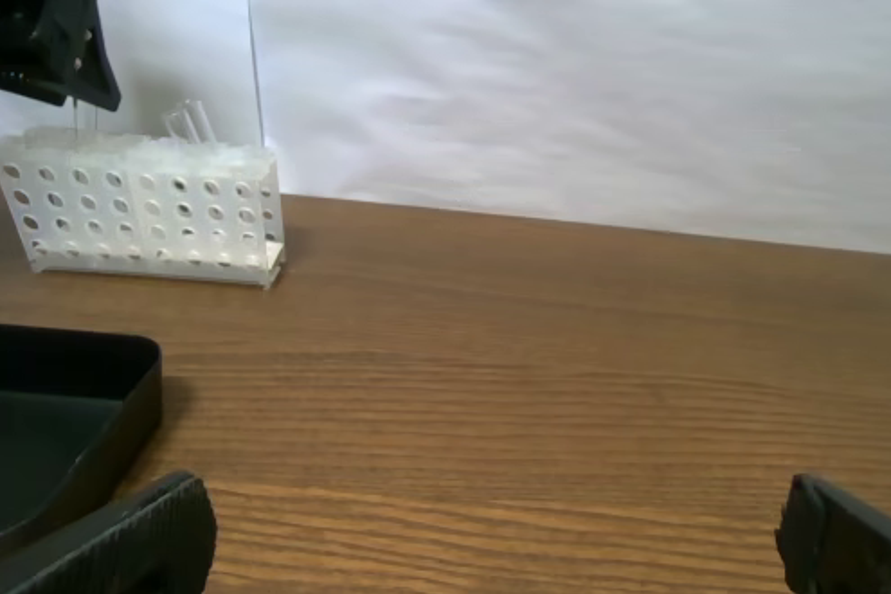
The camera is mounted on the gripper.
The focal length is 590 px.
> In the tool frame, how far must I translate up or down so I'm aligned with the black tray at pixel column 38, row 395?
4.7 inches down.
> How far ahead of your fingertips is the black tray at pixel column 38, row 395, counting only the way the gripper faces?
7.9 inches.
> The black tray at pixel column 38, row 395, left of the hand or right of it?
Left.
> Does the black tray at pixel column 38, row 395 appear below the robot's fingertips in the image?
No.
